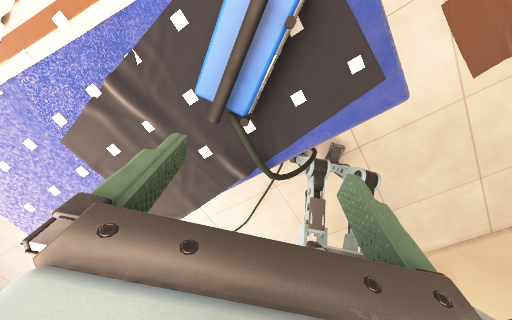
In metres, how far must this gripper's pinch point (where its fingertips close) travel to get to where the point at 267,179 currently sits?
1.390

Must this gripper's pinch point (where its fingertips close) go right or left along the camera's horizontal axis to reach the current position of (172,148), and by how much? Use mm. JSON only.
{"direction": "left", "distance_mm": 54}

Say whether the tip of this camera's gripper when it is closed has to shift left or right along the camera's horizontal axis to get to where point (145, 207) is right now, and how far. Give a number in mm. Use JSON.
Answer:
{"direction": "left", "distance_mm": 58}

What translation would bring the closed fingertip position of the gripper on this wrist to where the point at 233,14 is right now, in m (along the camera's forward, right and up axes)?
(0.166, -0.040, 0.216)

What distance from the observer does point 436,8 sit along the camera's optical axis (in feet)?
3.421

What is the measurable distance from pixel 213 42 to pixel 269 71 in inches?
4.62

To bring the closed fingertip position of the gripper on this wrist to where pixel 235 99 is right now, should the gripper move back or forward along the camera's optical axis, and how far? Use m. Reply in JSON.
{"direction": "forward", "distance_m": 0.222}

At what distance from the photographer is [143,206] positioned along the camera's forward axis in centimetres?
9.8

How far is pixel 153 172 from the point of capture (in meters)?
0.102

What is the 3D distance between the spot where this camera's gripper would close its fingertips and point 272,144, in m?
0.340

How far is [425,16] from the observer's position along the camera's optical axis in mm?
1059

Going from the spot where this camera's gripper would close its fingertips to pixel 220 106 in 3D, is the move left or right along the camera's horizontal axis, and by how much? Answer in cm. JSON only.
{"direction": "left", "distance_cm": 6.4}

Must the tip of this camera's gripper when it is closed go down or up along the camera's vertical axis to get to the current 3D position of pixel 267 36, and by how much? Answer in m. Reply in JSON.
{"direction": "up", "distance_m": 0.190}

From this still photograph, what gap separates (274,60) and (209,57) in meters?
0.122

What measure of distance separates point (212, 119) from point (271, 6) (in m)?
0.185

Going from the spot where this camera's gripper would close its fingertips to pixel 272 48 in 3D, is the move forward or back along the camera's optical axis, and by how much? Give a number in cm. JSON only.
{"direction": "forward", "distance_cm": 18.3}

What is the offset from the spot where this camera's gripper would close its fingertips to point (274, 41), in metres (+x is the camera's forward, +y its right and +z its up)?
(0.179, 0.021, 0.184)

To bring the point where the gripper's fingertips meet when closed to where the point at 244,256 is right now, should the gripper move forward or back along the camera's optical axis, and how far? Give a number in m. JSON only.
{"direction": "back", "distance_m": 0.095}

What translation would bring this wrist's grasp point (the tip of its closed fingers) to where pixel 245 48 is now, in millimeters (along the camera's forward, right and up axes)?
(160, -22, 164)

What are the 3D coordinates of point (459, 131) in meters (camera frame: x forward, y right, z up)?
(1.304, 1.213, 0.170)
